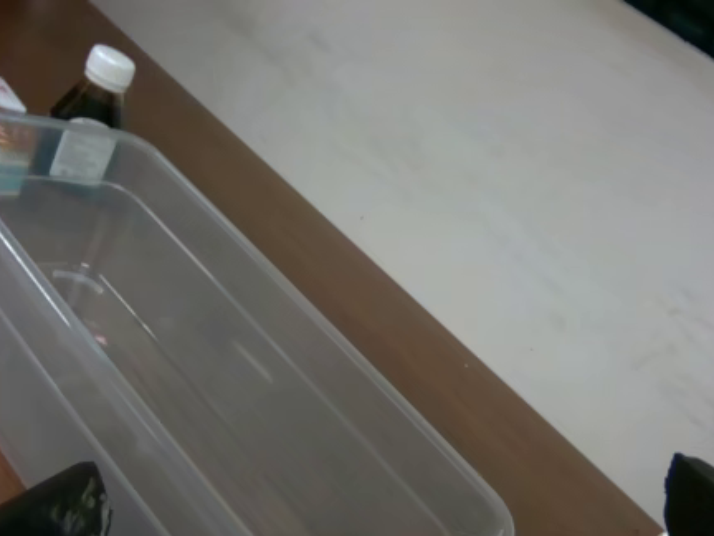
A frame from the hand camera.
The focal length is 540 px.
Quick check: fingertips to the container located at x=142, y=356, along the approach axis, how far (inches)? About 8.5 inches, forward only.
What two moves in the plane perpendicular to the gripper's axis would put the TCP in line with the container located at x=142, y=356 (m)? Move 0.142 meters to the left and 0.103 meters down.
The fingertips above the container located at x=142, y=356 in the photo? No.
